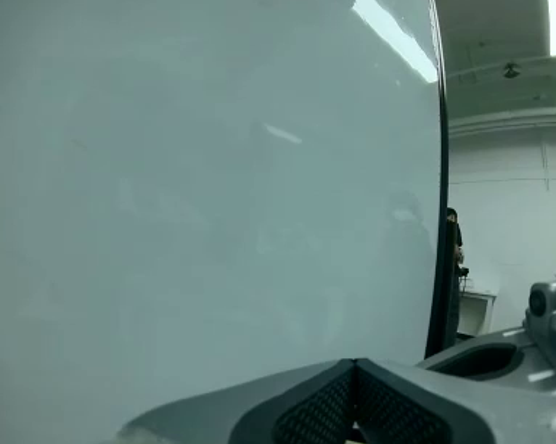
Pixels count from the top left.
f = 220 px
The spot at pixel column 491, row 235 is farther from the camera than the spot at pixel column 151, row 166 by 67.1 inches.
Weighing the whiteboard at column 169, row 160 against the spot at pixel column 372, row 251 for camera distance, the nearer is the whiteboard at column 169, row 160.
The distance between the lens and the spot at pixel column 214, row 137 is 5.1 inches.
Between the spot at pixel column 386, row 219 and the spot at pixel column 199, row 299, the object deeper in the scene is the spot at pixel column 386, row 219.
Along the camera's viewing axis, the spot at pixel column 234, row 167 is 5.4 inches out.
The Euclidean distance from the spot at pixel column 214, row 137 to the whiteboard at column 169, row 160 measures 1.1 inches.
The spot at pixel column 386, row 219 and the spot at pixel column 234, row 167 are 5.9 inches apart.
